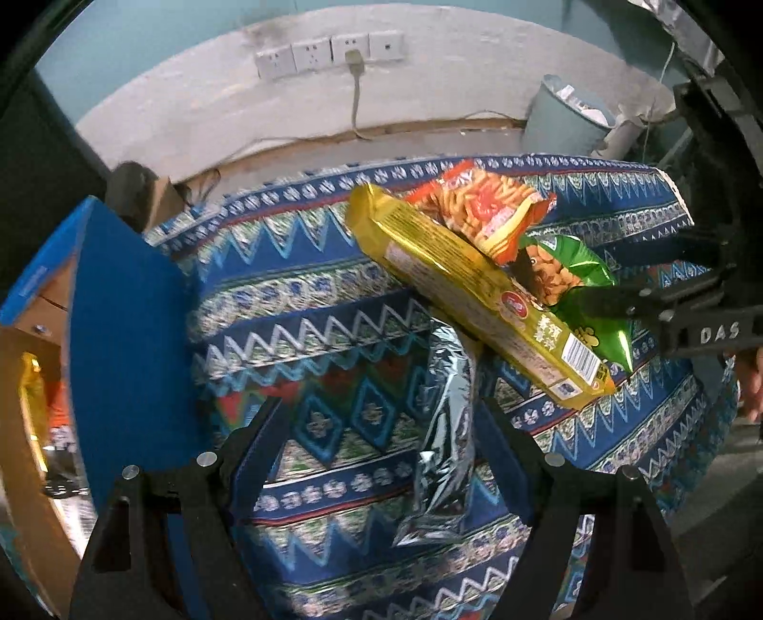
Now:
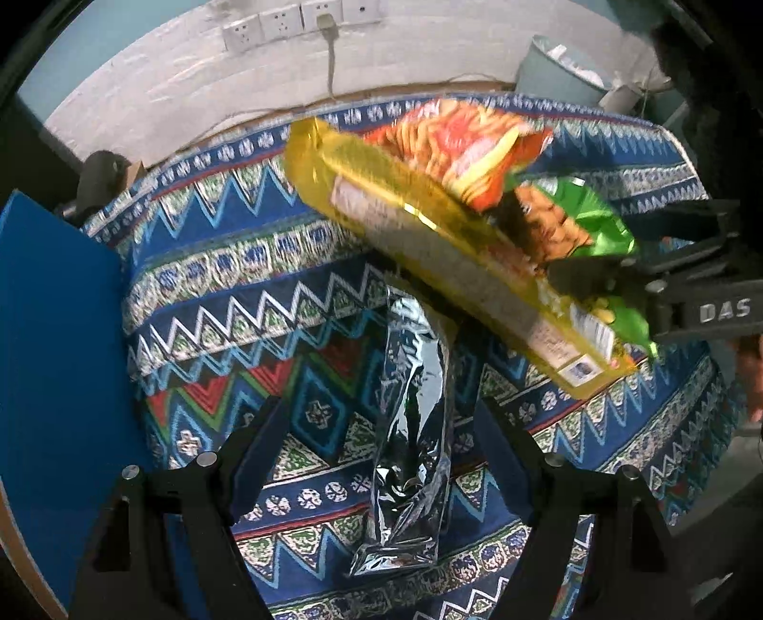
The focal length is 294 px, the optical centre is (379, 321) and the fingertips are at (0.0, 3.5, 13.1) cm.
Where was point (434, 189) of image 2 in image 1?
[467, 247]
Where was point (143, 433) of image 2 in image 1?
[205, 430]
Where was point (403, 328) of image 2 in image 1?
[442, 347]
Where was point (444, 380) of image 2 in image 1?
[472, 388]
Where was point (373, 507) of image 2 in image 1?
[414, 487]
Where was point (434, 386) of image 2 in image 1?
[464, 391]
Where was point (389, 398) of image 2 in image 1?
[431, 399]
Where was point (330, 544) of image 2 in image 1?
[375, 522]
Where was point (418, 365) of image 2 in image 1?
[454, 374]
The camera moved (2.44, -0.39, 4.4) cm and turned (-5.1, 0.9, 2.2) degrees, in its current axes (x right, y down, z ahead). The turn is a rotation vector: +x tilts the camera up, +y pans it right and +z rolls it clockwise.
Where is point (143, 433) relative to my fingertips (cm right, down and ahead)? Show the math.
Same point in image 1: (205, 430)
Lens distortion: too large to triangulate
Estimated depth ~ 12.1 cm
Right of the camera ~ -13.8 cm
Down from the camera ~ 6.6 cm
Offset = (right, down, depth) - fingertips = (-13.8, 6.6, 12.1) - (0.0, 3.5, 13.1) = (-13.8, 3.1, -1.0) cm
Between the fingers? no
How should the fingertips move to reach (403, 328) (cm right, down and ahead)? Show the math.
Same point in image 1: (442, 347)
Lens distortion: small
Corrected for the turn = (442, 347) rotated by (5.1, -0.9, -2.2) degrees = (437, 318)
Parallax in x = 437 - 403 = 34 px
Pixels from centre = 437 - 379 = 58 px
Depth = (focal length * move right - pixels from centre * move ahead) / parallax = (294 * 2.44 - 58 * 4.4) / 34 = (717.36 - 255.2) / 34 = 462.16 / 34 = 13.6 cm
Right of the camera = (x - centre x) * depth / focal length = (403 - 379) * 13.6 / 294 = 1.1 cm
Down from the camera = (y - centre y) * depth / focal length = (328 - 321) * 13.6 / 294 = 0.3 cm
Offset = (right, down, depth) - fingertips = (1.1, 0.3, 13.6) - (0.0, 3.5, 13.1) = (1.1, -3.2, 0.5) cm
Between the fingers? no
